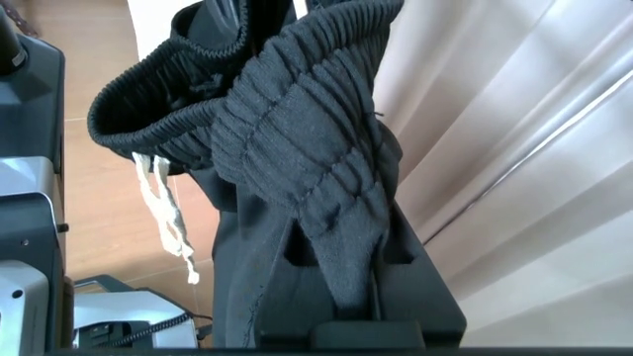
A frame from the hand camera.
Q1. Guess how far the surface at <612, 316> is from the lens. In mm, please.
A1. 626 mm

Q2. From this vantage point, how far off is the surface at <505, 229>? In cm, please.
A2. 81.9 cm

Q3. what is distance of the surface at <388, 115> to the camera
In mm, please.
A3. 1120 mm

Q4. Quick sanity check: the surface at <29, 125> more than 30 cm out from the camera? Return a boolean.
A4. true

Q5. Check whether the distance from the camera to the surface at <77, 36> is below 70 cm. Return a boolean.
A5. false

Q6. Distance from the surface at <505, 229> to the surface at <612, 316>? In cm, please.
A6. 25.9 cm

